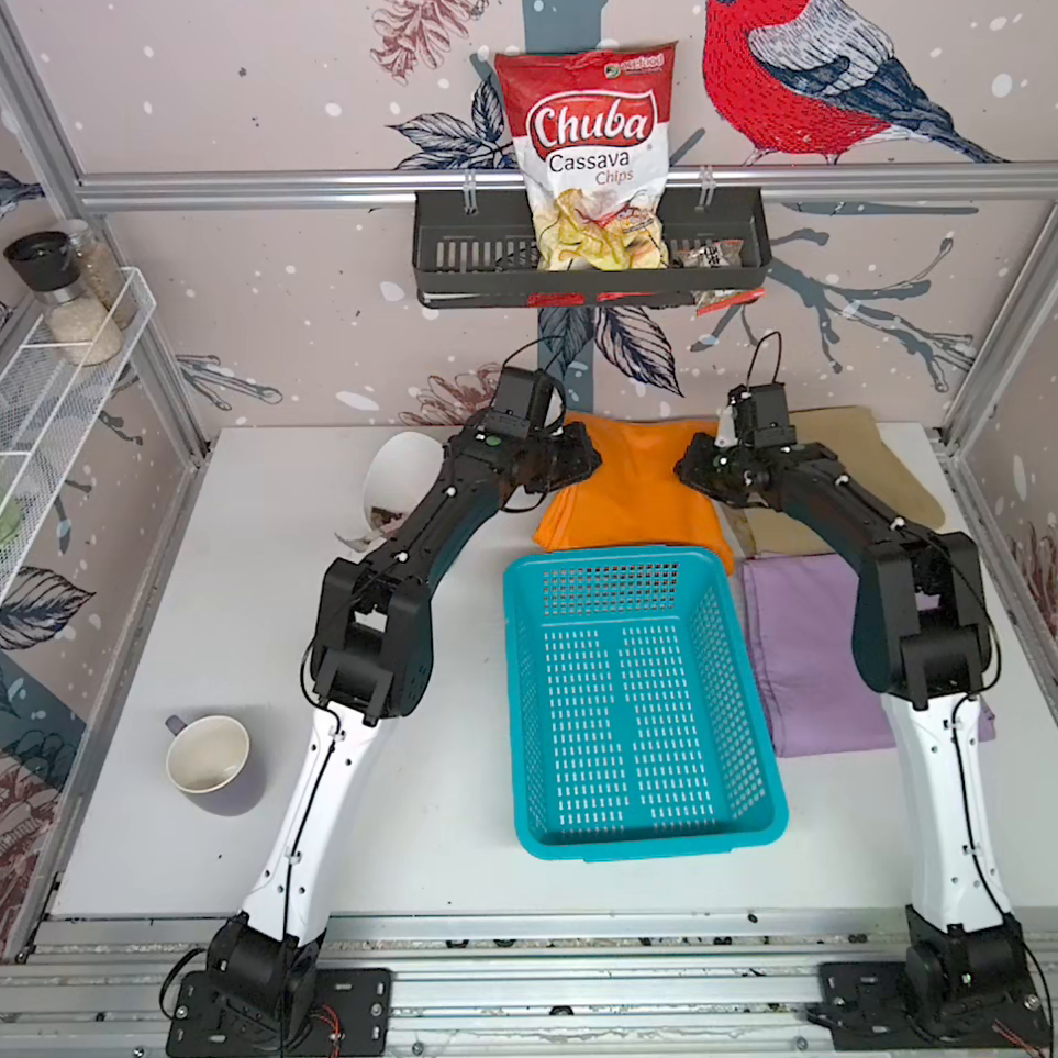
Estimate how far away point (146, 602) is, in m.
1.119
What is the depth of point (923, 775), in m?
0.662
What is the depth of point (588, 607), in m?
1.014
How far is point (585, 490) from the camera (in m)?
1.006
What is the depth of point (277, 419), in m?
1.247
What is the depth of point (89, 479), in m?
1.022
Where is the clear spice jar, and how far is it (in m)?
(104, 274), 0.871 m
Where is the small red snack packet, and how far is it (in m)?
(746, 296), 0.910 m
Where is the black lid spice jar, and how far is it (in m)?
(84, 334), 0.844 m
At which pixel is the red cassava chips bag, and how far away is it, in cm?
(596, 187), 85.2 cm
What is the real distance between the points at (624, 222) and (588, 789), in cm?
63.1
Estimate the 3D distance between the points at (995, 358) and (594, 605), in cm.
67.6
